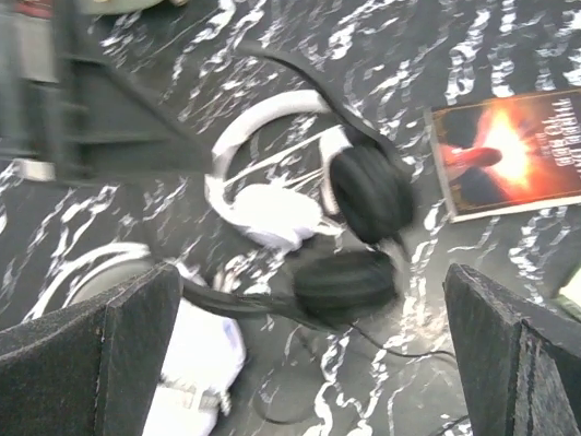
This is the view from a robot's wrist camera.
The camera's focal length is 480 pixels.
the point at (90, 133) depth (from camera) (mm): 245
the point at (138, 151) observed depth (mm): 260
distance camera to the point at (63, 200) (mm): 602
